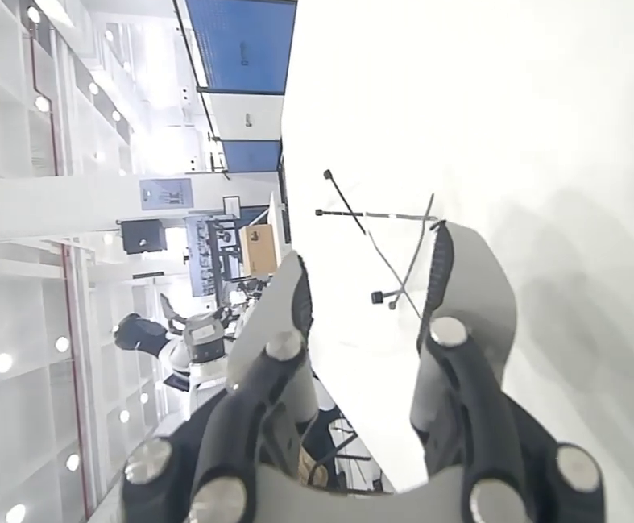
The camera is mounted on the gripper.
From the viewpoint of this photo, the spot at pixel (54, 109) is 5.7 m away.
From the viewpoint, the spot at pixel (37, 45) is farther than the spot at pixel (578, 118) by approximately 5.4 m.
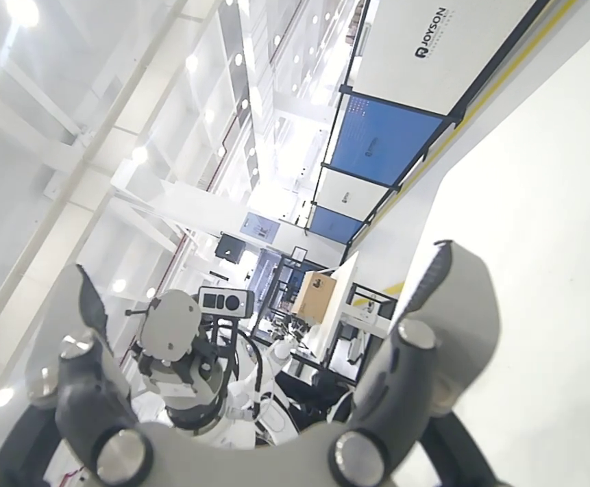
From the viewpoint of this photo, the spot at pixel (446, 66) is 2.6 m away.
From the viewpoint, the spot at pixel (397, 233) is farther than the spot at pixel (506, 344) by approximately 3.1 m.
